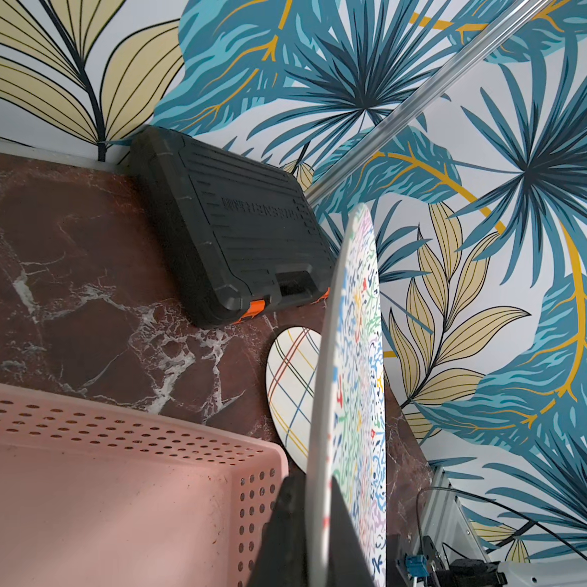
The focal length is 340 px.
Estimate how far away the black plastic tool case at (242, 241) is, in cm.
51.0
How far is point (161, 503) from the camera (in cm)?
33.0
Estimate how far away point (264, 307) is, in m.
0.496
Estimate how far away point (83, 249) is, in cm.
39.0
